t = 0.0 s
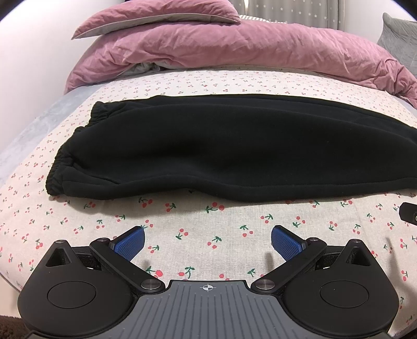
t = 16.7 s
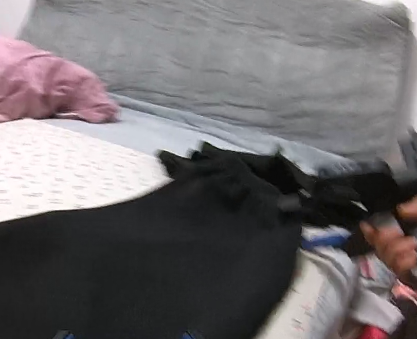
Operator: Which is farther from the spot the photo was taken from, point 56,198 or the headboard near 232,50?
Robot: The headboard near 232,50.
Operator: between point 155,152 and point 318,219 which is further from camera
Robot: Point 155,152.
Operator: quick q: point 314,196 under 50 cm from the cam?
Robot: Yes.
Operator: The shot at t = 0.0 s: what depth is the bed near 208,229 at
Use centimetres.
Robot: 16.4 cm.
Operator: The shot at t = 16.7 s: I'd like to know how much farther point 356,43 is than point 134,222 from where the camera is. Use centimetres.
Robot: 77.9 cm.
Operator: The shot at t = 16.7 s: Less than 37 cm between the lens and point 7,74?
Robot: No.
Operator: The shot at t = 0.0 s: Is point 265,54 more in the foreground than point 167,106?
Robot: No.
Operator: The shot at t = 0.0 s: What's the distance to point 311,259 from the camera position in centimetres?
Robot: 7.1 cm.
